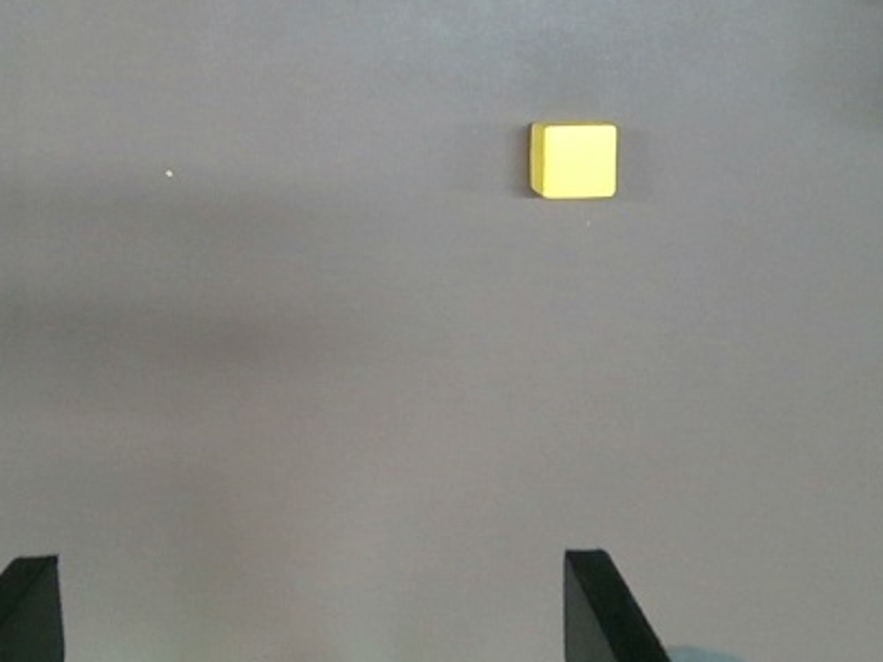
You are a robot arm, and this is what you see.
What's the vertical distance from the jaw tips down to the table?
0.485m
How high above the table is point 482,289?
0.000m
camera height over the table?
0.633m
